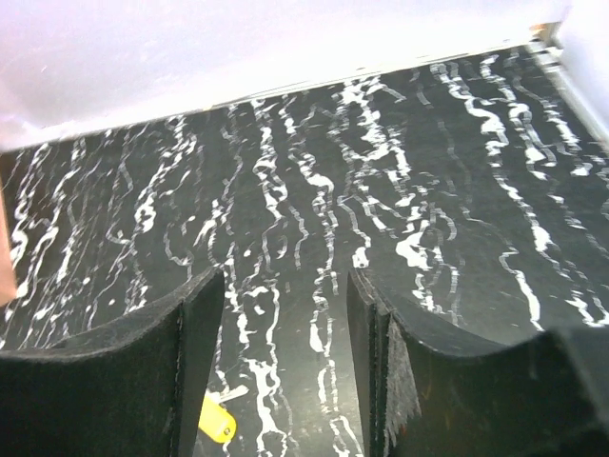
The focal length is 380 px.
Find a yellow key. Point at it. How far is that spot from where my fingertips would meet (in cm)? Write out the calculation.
Where the fingertips would meet: at (284, 274), depth ≈ 14.9 cm
Yellow key: at (216, 423), depth ≈ 31.7 cm
Forward = object depth - fingertip depth = 31.7 - 14.9 = 16.8 cm
Right of the fingertips ≈ -6.8 cm
Down from the fingertips ≈ 14.6 cm
Total distance = √(forward² + right² + down²) = √(16.8² + (-6.8)² + 14.6²) = 23.3 cm
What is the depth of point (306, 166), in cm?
46.1
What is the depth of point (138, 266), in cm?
42.1
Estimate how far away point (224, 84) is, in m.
0.553
